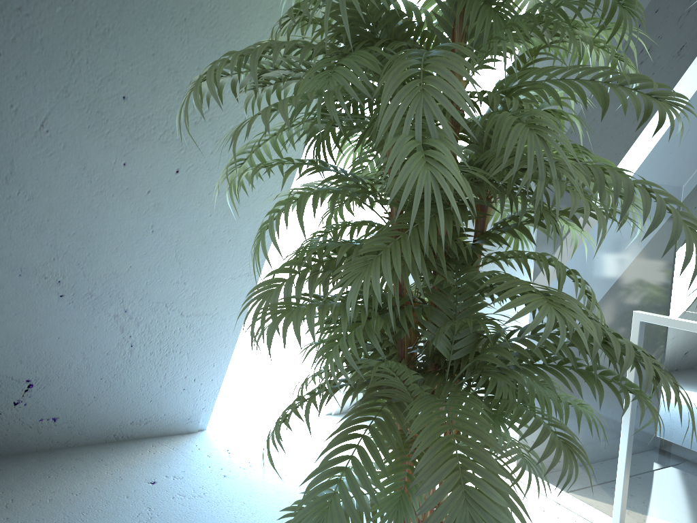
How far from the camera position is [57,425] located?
2.59m

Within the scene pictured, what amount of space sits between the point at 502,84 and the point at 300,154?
3.04 feet

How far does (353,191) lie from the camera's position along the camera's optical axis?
1.21 metres

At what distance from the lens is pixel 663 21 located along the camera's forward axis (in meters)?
2.10

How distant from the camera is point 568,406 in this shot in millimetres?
1173

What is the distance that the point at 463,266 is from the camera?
4.11ft

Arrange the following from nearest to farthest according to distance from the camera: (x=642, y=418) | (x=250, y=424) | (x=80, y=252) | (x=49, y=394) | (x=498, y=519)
(x=498, y=519) < (x=642, y=418) < (x=80, y=252) < (x=49, y=394) < (x=250, y=424)

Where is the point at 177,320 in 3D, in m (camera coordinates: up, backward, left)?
(-0.24, -2.41, 0.68)

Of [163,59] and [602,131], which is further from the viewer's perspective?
[602,131]

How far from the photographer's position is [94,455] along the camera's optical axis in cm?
265

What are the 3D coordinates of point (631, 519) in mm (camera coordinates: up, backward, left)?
(-935, -2184, -1026)

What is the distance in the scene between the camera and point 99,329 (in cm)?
229

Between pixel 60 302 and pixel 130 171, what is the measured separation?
60cm

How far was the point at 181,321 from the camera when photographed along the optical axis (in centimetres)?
242

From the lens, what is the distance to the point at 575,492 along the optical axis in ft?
7.88

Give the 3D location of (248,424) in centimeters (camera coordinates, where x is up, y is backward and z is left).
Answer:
(-85, -315, 52)

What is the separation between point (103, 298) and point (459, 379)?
1489 millimetres

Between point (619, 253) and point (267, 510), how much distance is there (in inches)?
64.1

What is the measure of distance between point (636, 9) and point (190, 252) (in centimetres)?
159

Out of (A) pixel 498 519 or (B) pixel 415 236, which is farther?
(B) pixel 415 236

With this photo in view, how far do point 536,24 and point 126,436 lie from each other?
2523 mm

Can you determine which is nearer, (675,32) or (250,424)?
(675,32)

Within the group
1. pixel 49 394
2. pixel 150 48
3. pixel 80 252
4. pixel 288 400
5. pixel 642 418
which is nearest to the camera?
pixel 642 418
